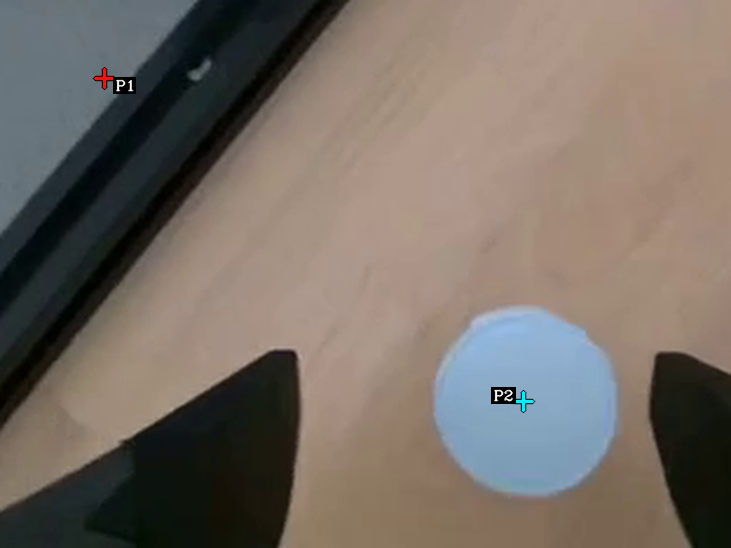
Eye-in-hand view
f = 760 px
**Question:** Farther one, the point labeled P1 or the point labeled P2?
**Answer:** the point labeled P1

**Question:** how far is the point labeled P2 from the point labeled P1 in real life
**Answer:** about 140 millimetres

